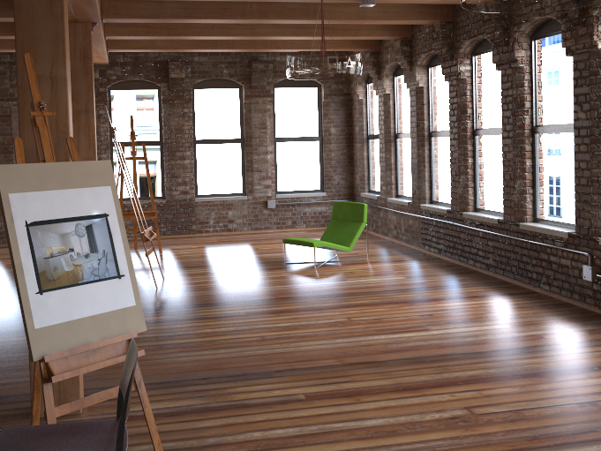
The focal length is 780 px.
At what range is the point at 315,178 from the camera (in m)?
14.7

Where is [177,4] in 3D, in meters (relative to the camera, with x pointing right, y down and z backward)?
(-1.44, -2.59, -9.04)

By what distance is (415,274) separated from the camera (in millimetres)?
9475

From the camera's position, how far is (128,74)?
13622mm

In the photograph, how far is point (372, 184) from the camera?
46.2 feet

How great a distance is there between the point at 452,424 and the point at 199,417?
59.0 inches

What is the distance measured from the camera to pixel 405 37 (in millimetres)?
11227

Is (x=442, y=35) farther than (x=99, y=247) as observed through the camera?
Yes

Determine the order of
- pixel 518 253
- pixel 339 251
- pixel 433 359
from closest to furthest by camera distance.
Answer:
pixel 433 359
pixel 518 253
pixel 339 251

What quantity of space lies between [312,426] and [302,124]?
10.5 meters

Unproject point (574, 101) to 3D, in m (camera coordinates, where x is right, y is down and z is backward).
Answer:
(2.60, -1.17, -7.35)

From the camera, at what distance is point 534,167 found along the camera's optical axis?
27.8 feet

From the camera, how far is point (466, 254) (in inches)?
392

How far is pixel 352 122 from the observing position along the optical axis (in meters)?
14.6

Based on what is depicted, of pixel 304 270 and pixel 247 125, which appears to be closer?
pixel 304 270

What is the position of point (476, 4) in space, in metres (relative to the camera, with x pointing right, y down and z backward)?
(0.95, -1.20, -4.18)

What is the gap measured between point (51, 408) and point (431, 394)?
2.40 metres

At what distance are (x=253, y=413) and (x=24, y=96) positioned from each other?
235 centimetres

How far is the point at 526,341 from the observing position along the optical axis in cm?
629

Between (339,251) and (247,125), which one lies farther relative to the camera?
(247,125)

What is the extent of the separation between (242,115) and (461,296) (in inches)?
287

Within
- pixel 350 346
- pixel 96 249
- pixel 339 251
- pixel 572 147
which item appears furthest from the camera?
pixel 339 251

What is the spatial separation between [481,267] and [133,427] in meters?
5.88
